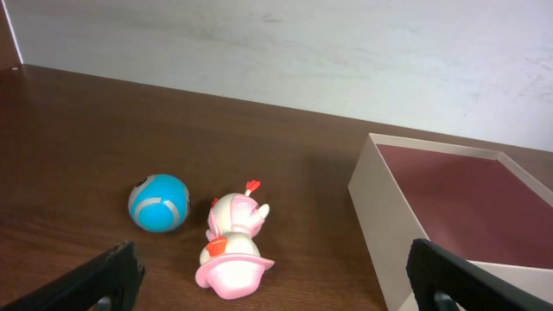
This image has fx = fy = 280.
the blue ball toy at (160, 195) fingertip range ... 20.3 cm
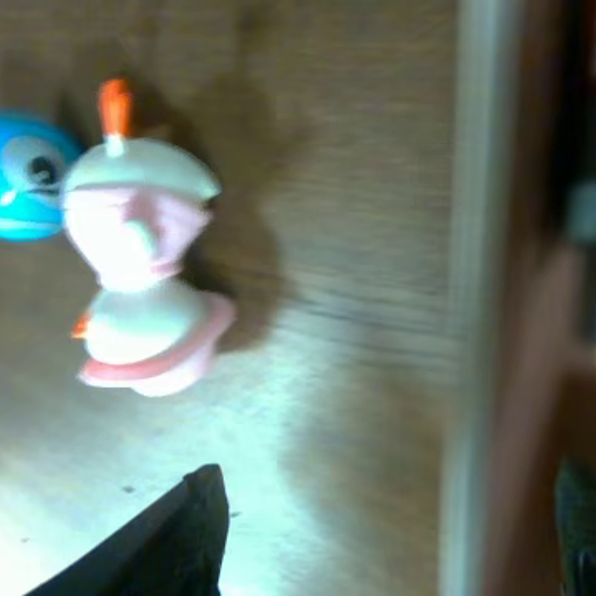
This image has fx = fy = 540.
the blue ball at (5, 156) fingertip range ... 23.4 cm
